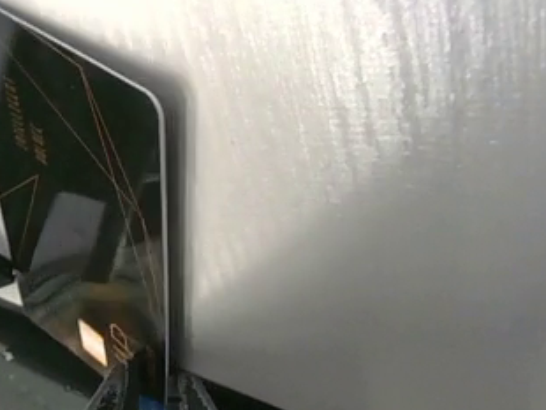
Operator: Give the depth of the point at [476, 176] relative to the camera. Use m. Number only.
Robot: 0.073
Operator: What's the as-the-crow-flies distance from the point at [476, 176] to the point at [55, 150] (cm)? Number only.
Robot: 7.3
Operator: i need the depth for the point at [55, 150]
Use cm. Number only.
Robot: 11.7
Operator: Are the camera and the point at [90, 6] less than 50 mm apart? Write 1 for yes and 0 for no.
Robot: 0
